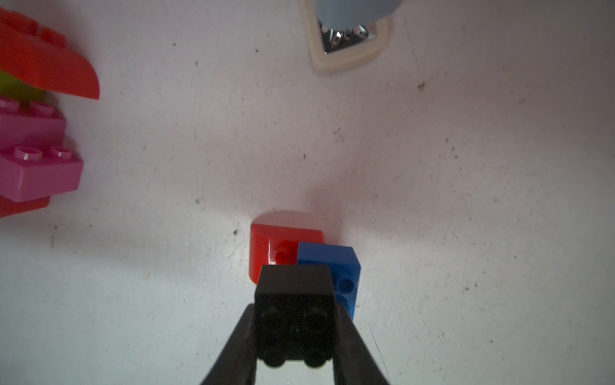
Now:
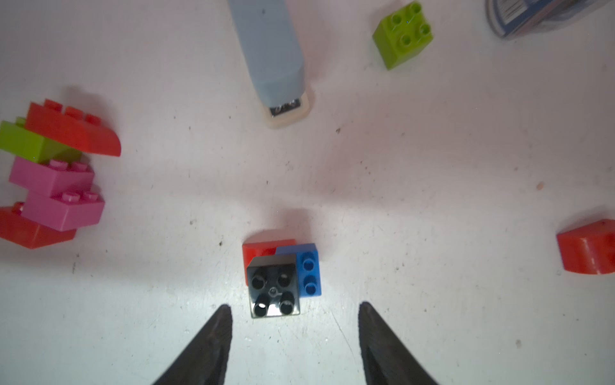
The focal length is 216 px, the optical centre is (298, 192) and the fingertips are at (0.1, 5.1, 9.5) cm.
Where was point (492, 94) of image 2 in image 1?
out of view
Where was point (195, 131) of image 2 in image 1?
[205, 70]
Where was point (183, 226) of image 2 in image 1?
[186, 204]
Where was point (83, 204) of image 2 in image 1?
[48, 165]
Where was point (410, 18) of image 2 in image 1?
out of view
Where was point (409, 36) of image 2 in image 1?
out of view
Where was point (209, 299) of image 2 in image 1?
[218, 296]
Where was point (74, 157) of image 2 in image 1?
[33, 94]
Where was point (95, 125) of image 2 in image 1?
[57, 47]
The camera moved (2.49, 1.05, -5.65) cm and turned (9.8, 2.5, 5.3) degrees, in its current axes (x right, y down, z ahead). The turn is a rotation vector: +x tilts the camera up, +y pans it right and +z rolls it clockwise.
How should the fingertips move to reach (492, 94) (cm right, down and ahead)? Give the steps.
Match in image 1: out of view, so can't triangulate
Estimated depth ≈ 19.3 cm
Right of the camera ≈ 17.5 cm
Down from the camera ≈ -8.2 cm
Offset = (right, down, depth) - fingertips = (17.5, -8.2, 19.3) - (0.1, 5.1, 9.5) = (17.4, -13.3, 9.8) cm
Between the fingers? no
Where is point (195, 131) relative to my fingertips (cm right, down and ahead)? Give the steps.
Match in image 1: (205, 70)
Lens distortion: small
Without the rotation = (205, 70) rotated by (-9.8, -2.5, -5.3) degrees = (192, 122)
Shift in y = 122 - 131 = -9 px, too small to triangulate
Estimated depth ≈ 18.9 cm
Right of the camera ≈ -9.0 cm
Down from the camera ≈ -4.9 cm
Offset = (right, down, depth) - fingertips = (-9.0, -4.9, 18.9) - (0.1, 5.1, 9.5) = (-9.1, -10.0, 9.4) cm
Between the fingers? no
